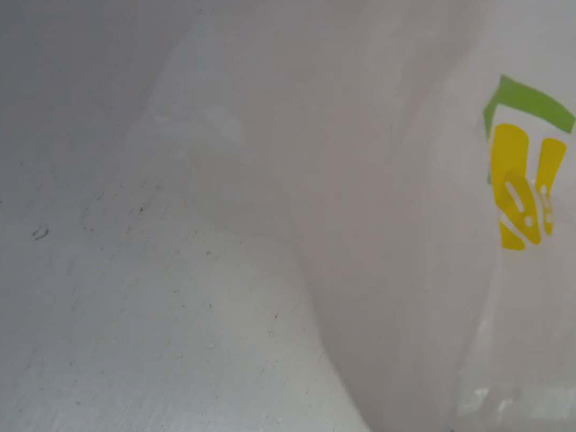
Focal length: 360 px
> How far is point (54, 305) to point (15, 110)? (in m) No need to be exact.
roughly 0.08 m
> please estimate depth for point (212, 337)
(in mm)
Estimated at 197 mm.
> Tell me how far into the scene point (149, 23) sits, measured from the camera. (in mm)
Somewhere near 197 mm.
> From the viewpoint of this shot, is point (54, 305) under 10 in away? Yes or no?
Yes
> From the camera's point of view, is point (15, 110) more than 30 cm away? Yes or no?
No
